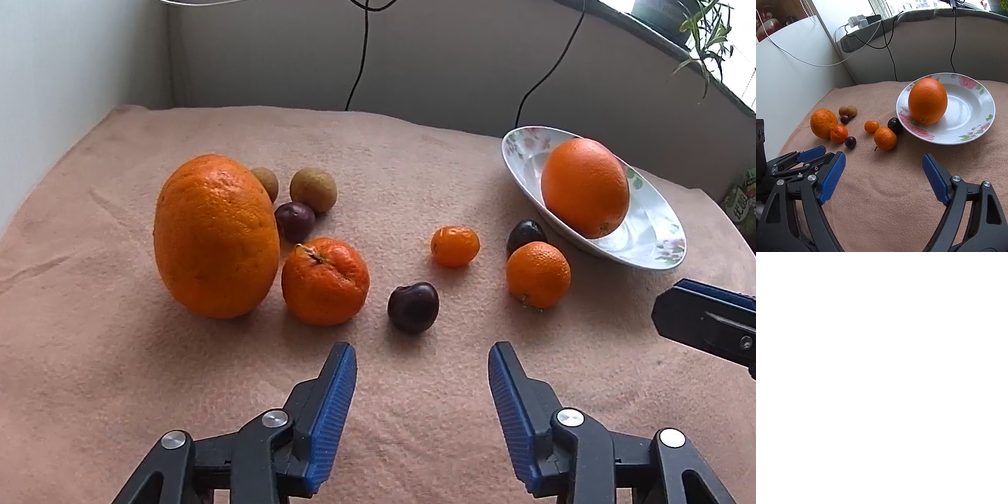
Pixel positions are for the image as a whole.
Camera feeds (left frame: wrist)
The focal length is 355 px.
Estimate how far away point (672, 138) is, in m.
0.530
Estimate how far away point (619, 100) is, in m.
0.466
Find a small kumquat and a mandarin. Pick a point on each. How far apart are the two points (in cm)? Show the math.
Small kumquat: pixel (454, 247), depth ≈ 19.3 cm
Mandarin: pixel (325, 281), depth ≈ 14.6 cm
Gap in the image plane ≈ 6.1 cm
Depth gap = 19.3 − 14.6 = 4.7 cm
Distance = √(gap in the image plane² + depth gap²) = √(6.1² + 4.7²) = 7.7 cm
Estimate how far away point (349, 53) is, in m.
0.376
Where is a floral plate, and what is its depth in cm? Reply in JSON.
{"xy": [655, 245], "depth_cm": 24.4}
